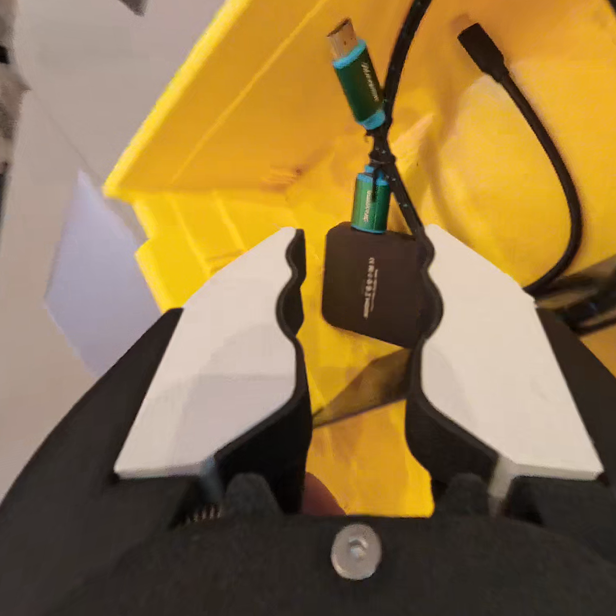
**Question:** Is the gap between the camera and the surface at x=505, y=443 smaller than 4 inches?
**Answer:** Yes.

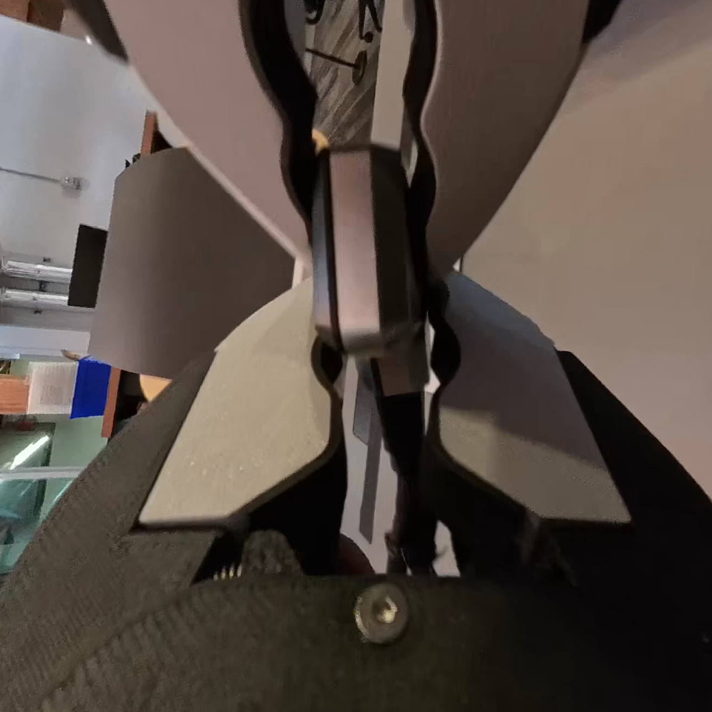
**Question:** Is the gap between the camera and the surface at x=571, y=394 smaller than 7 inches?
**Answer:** Yes.

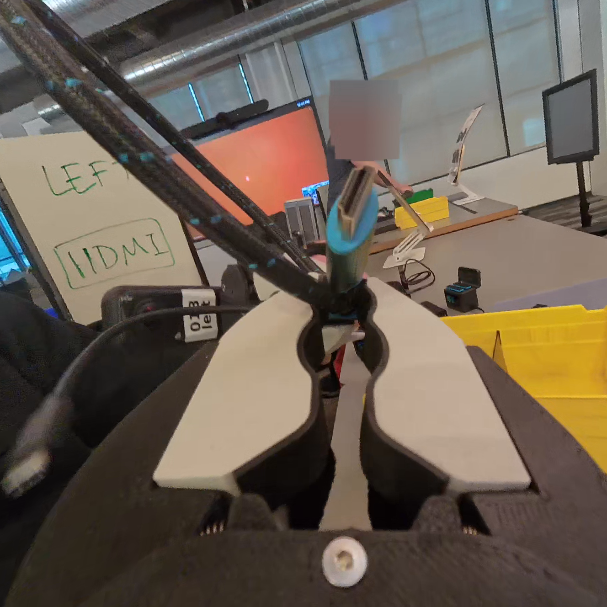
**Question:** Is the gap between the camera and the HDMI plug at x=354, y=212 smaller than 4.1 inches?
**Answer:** Yes.

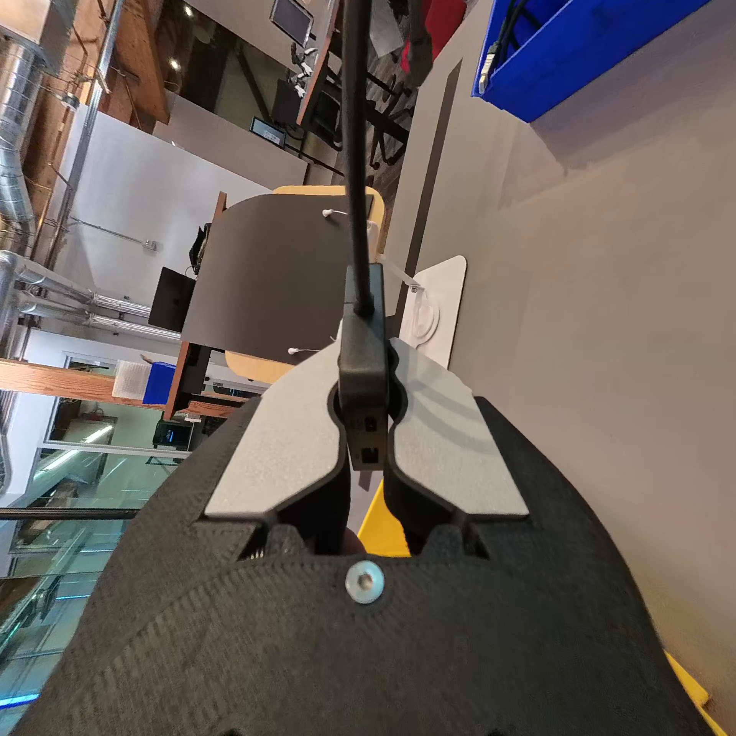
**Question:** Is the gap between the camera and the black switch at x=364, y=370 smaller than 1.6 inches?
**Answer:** No.

